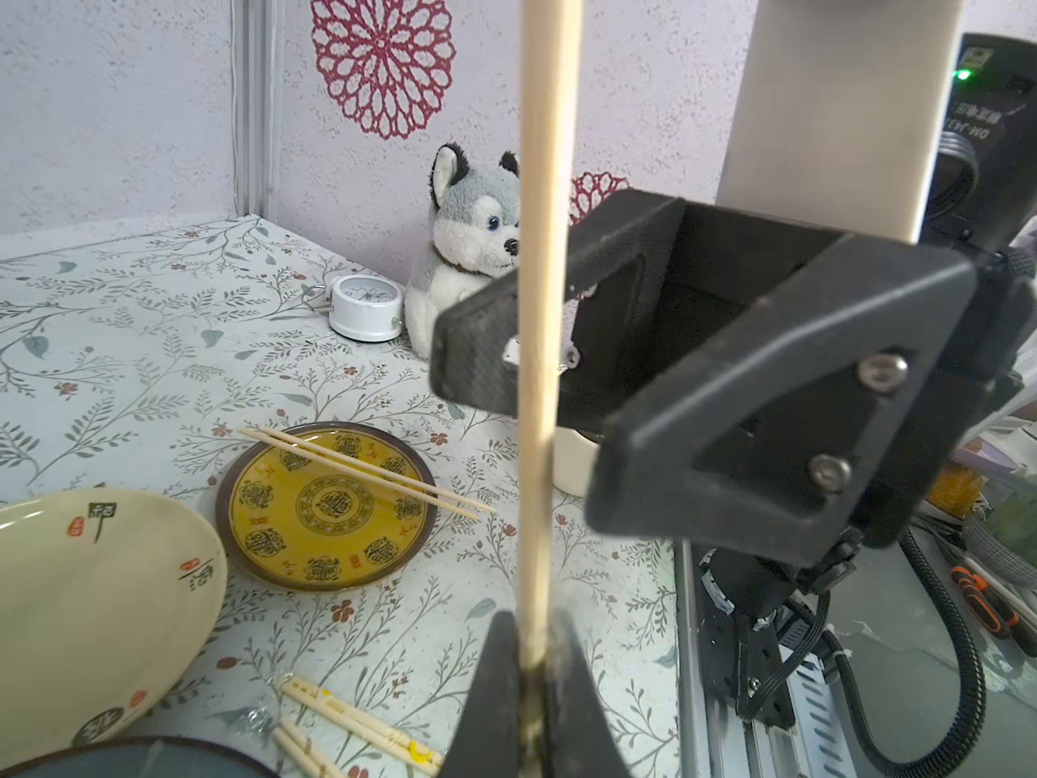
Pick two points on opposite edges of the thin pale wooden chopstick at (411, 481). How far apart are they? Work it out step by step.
True size ≈ 20.4 cm
Edge pixels: (257, 428), (495, 511)
Size in pixels = sqrt((495 - 257)^2 + (511 - 428)^2) = 252 px
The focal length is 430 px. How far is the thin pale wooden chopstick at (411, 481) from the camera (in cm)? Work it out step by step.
Depth = focal length * true size / size in pixels = 430 * 20.4 / 252 = 34.8 cm
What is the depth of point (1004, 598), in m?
0.526
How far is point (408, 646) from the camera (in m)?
0.281
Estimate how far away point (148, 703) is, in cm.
20.8
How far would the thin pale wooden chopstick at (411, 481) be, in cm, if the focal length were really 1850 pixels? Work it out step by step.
Depth = focal length * true size / size in pixels = 1850 * 20.4 / 252 = 149.8 cm
